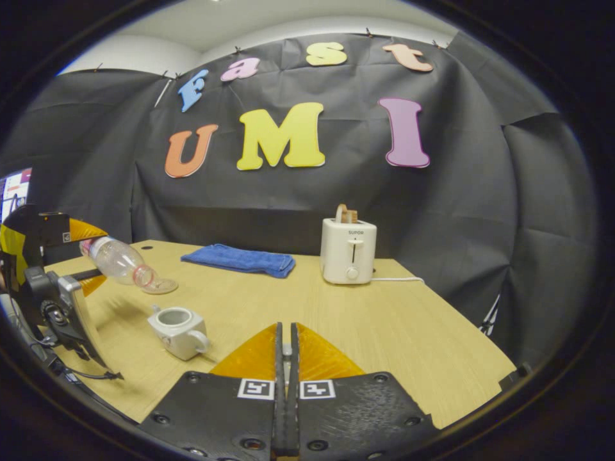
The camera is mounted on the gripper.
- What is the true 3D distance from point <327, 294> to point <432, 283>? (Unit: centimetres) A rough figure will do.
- 43 centimetres.
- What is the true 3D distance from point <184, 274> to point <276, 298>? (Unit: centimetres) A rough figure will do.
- 27 centimetres.
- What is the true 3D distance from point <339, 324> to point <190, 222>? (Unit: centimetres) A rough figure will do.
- 77 centimetres.
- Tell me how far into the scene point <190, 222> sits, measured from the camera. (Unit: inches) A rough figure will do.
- 31 inches.
